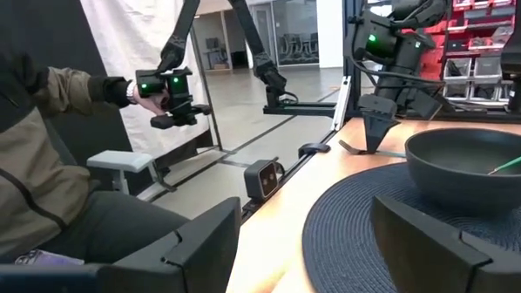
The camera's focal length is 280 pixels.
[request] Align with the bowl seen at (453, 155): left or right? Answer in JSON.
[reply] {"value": "right"}
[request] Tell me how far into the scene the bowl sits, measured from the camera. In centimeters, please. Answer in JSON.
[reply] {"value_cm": 39.5}
